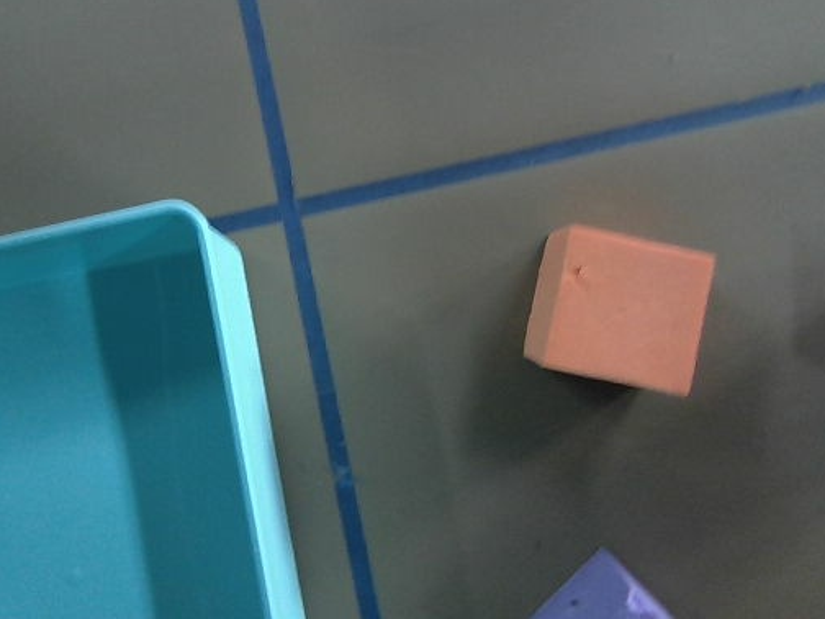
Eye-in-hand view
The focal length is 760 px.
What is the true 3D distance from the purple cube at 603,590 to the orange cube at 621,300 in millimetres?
around 135mm
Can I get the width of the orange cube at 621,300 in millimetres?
around 73mm
